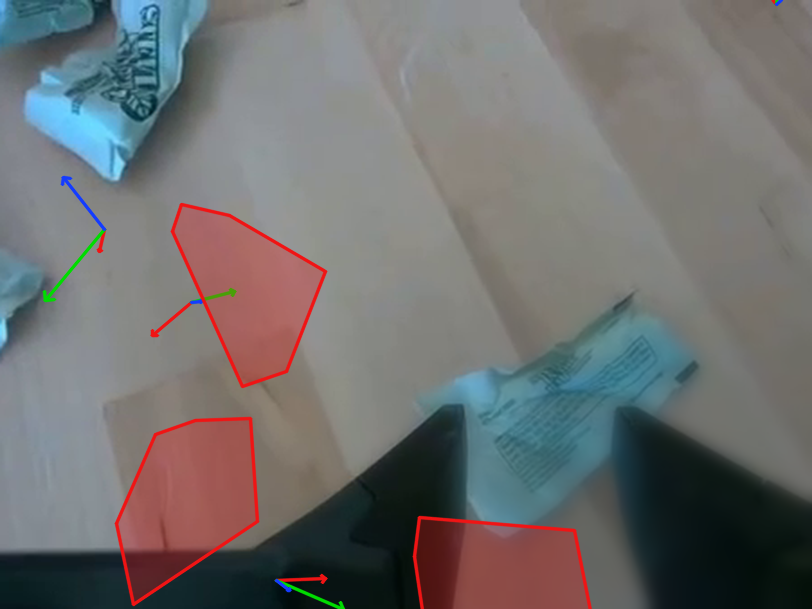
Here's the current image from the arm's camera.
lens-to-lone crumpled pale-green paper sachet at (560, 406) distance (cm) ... 13
